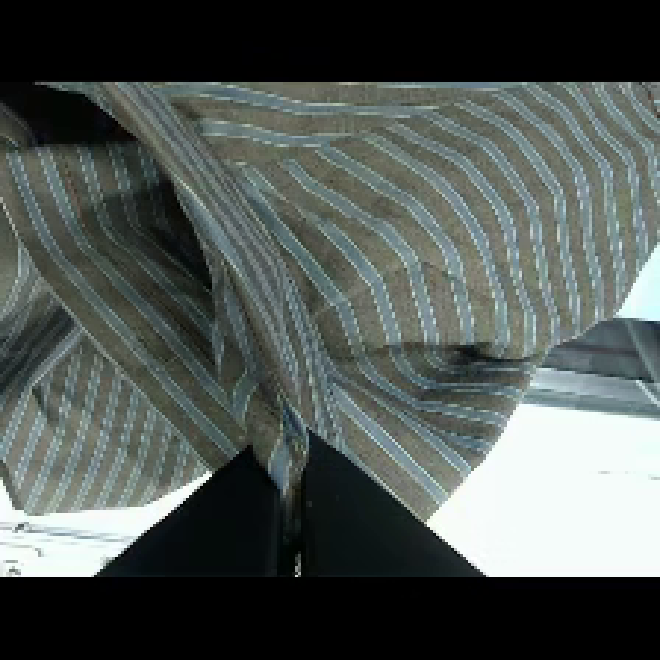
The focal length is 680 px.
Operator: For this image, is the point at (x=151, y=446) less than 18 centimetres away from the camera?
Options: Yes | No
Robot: No
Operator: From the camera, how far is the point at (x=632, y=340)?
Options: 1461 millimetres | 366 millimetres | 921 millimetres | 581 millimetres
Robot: 366 millimetres
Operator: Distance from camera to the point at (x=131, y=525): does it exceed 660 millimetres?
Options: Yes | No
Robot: No
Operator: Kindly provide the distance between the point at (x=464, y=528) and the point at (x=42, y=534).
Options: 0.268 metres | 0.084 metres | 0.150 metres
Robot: 0.268 metres
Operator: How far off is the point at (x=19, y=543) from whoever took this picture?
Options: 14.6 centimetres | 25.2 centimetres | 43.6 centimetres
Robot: 43.6 centimetres
